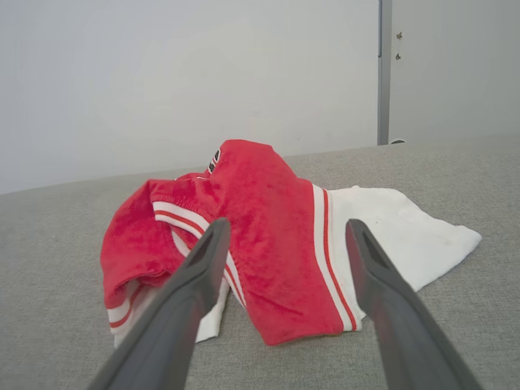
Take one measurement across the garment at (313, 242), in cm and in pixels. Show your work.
Physical size ≈ 29.4 cm
Endpoints: (104, 241), (476, 244)
Size in the image = √((476 − 104)² + (244 − 241)²) = 372 px
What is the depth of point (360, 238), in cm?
9.4
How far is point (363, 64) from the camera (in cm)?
53.7
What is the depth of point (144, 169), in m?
0.659
